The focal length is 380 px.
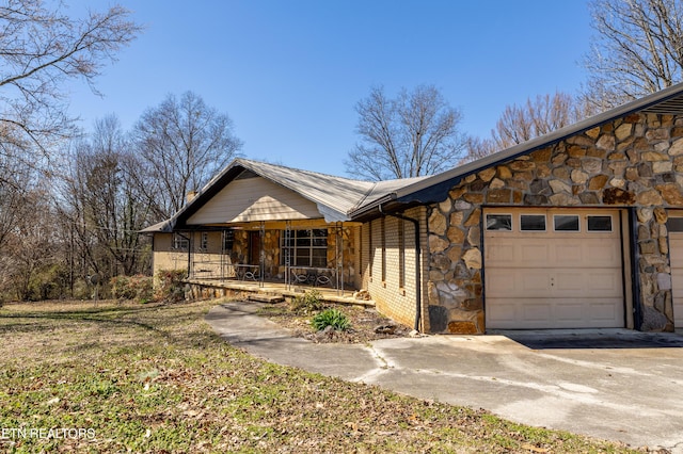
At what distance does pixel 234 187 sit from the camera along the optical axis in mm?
13836

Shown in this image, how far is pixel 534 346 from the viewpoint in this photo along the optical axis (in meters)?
6.34

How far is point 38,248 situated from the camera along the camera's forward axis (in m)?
19.1

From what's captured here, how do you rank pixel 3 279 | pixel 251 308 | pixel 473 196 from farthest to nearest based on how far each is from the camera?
pixel 3 279 > pixel 251 308 > pixel 473 196

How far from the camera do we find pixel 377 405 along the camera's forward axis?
3.88 metres

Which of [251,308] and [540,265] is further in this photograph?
[251,308]

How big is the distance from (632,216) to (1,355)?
11.6 m

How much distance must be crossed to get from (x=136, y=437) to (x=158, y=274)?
52.0 ft

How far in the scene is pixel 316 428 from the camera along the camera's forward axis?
133 inches

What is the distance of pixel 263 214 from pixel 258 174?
1.36 m

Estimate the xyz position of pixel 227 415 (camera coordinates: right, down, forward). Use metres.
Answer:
(-1.10, 1.83, 3.69)

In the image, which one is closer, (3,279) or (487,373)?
(487,373)

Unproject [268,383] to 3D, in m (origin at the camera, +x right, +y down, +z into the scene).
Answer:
(-0.88, 1.89, 4.60)

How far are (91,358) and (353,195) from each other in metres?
8.41

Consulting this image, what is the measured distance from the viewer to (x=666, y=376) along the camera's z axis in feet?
15.9

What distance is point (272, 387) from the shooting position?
4.44m

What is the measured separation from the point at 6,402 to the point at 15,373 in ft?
4.96

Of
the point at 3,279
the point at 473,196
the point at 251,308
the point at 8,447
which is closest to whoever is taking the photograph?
the point at 8,447

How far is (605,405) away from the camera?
3934 millimetres

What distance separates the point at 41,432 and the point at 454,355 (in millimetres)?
5017

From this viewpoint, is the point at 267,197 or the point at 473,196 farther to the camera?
the point at 267,197

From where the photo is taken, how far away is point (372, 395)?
4152 millimetres

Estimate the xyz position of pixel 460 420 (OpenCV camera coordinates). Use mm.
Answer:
(1103, 1796, 3527)
